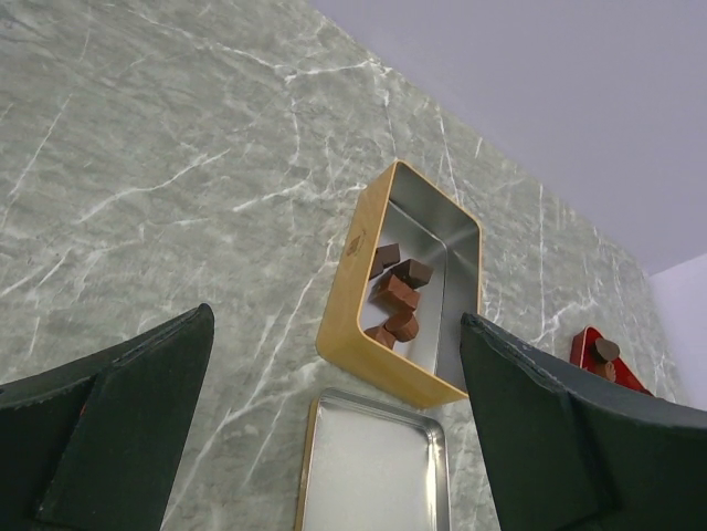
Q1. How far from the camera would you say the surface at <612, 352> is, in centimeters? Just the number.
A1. 54.5

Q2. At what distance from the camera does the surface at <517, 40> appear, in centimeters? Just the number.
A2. 54.3

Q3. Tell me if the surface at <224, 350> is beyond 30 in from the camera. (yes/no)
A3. No

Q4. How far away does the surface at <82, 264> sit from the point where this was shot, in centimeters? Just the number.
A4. 24.3

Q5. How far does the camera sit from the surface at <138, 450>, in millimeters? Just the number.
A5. 99

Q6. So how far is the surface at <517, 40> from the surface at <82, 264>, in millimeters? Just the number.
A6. 551

